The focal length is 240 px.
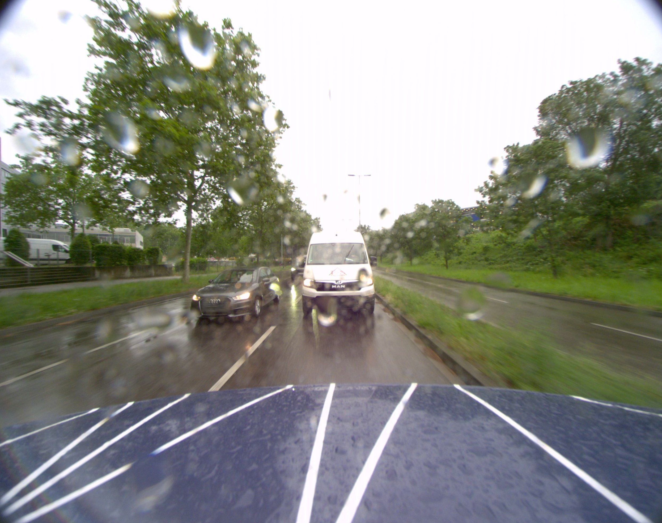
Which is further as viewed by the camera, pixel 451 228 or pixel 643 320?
pixel 451 228

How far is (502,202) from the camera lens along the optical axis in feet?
57.4

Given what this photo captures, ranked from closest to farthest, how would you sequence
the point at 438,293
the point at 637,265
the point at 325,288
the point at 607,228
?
the point at 325,288 → the point at 438,293 → the point at 637,265 → the point at 607,228

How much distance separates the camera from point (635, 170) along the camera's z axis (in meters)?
16.3

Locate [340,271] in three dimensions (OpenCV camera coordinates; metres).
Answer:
(0.28, 0.28, 6.58)

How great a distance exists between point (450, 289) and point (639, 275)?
938 centimetres

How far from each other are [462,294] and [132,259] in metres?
26.7

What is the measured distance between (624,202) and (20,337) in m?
31.0

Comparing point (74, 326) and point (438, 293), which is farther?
point (438, 293)

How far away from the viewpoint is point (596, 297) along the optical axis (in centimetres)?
930

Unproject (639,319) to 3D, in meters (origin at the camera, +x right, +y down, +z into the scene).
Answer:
(9.37, 1.78, 7.24)

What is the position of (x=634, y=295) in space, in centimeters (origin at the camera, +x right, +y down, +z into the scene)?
(1136, 127, 893)

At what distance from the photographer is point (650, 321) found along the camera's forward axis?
23.4 feet

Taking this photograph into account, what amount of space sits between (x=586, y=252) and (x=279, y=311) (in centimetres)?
2493

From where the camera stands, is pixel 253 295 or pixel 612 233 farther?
pixel 612 233

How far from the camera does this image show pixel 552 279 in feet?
49.9

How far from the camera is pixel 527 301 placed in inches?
488

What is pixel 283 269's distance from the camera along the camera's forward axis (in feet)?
127

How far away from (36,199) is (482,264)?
48.4 metres

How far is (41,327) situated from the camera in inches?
247

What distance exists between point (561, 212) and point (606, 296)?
6.42 meters

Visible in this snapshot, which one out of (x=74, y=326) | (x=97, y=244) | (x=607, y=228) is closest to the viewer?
(x=74, y=326)

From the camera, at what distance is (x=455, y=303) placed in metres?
9.38
